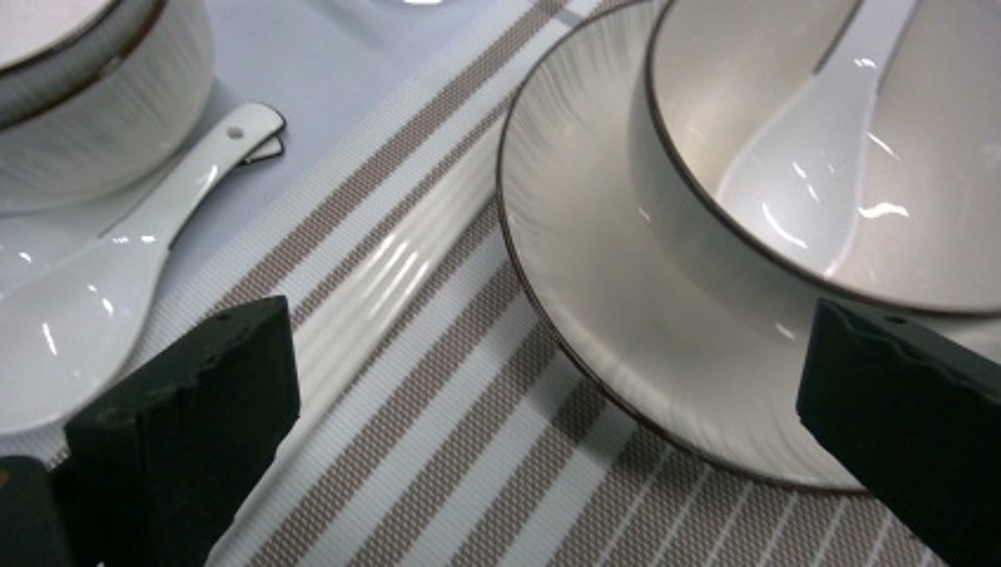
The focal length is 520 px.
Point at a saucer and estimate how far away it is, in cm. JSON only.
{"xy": [690, 348], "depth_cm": 16.8}
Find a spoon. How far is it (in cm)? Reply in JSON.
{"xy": [72, 313], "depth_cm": 16.0}
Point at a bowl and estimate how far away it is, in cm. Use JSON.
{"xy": [105, 67], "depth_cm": 13.3}
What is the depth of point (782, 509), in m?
0.155
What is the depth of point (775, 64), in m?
0.156
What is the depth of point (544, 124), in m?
0.183
